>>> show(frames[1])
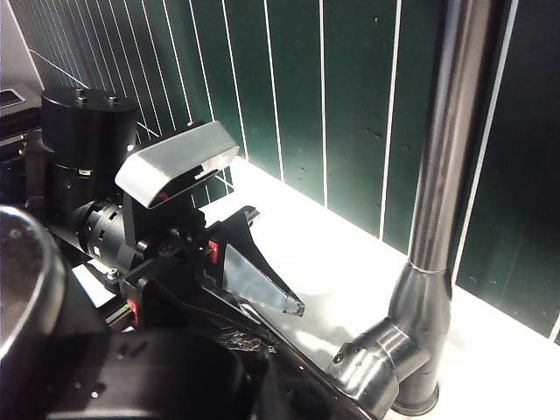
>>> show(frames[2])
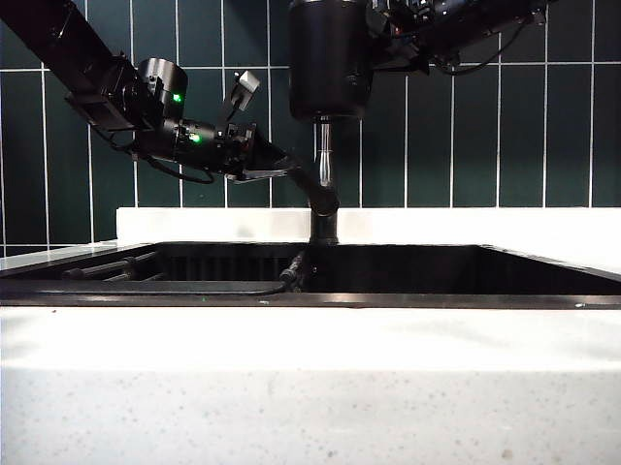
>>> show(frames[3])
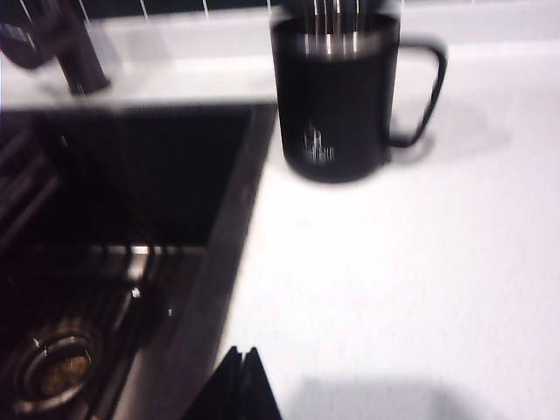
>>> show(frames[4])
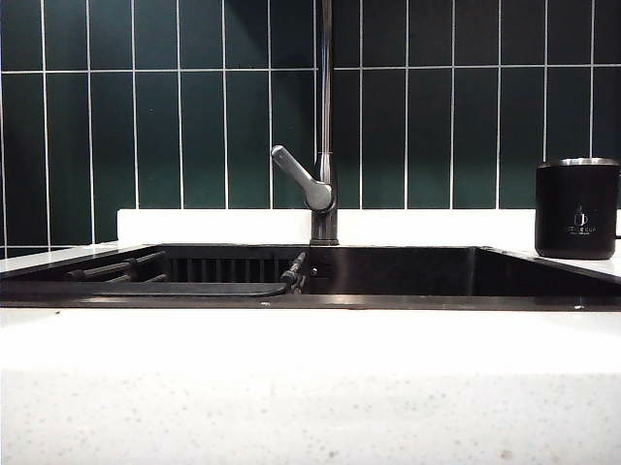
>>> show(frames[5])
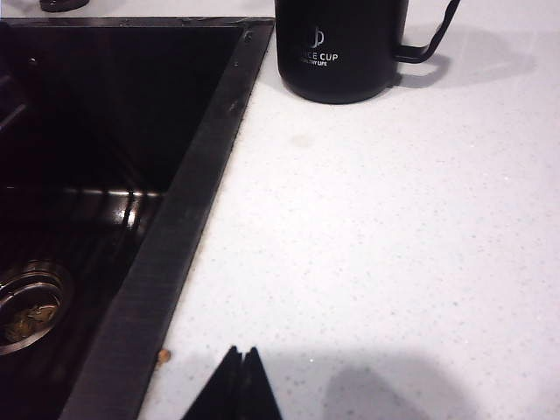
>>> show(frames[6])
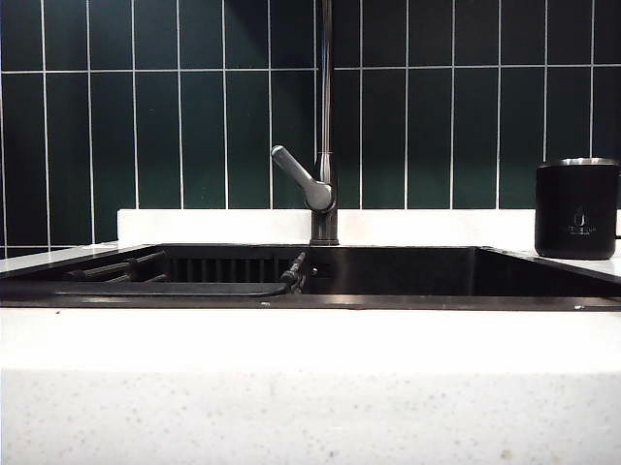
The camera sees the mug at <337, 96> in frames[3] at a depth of 25.4 cm.
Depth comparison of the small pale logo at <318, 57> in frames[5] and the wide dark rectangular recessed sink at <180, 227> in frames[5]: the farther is the small pale logo.
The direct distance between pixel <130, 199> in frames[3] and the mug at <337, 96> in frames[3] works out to 32.6 cm.
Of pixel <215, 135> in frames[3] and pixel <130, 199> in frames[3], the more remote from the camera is pixel <130, 199> in frames[3].
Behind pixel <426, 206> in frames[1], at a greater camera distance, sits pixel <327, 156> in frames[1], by 19.8 cm.
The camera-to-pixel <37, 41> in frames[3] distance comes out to 39.6 cm.
